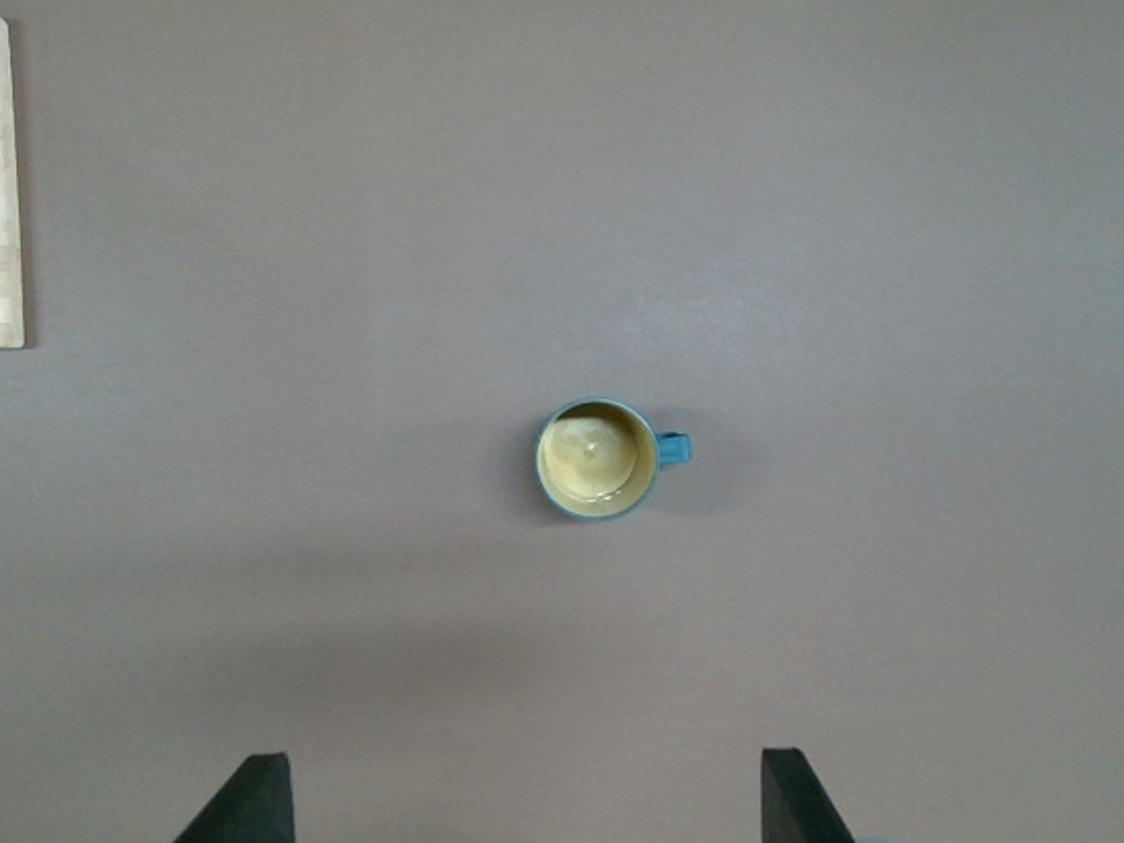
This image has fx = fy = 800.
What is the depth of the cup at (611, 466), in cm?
61.8
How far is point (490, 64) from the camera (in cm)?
59.5
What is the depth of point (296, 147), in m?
0.595
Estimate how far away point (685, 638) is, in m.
0.630
